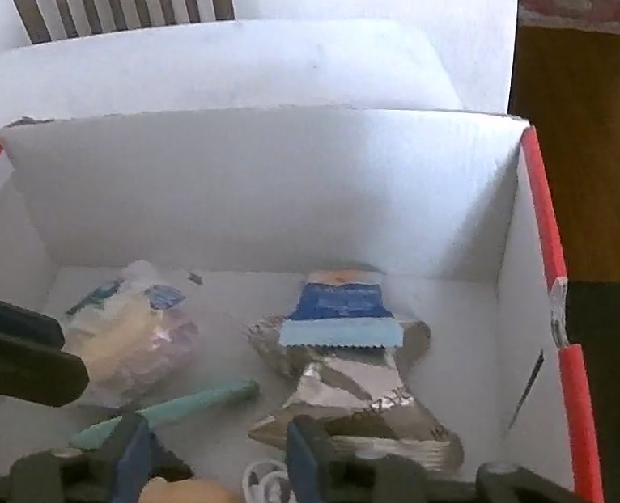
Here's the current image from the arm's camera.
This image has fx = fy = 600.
If I'm looking through this camera, how far away is the point at (194,2) in mm? Number only.
Answer:
1184
For my depth test, please say which of the point at (62,35) and the point at (249,228) is the farther object.
Answer:
point at (62,35)
The point at (293,379) — depth in mm? Number only.
Answer:
284
For this photo, is the point at (537,116) or the point at (554,195) closer to the camera?
Answer:
point at (554,195)
camera to the point at (116,212) distance pls
(in mm) Number only.
Answer:
328
